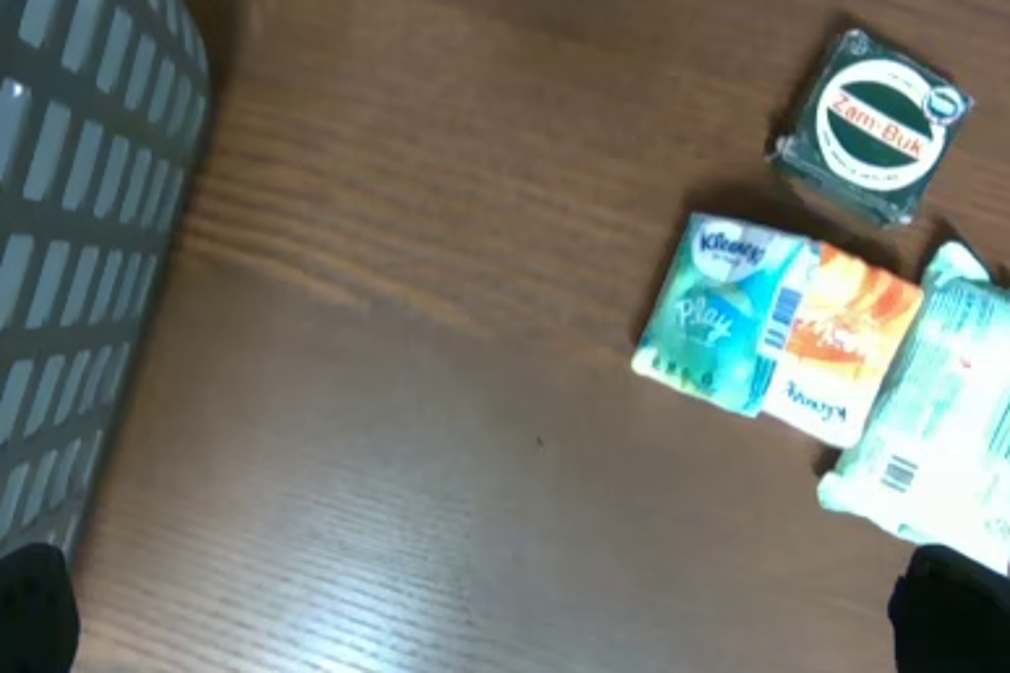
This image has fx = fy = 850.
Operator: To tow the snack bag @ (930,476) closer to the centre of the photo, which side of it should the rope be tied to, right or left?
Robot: Left.
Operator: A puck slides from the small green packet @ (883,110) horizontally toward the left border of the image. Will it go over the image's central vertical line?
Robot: Yes.
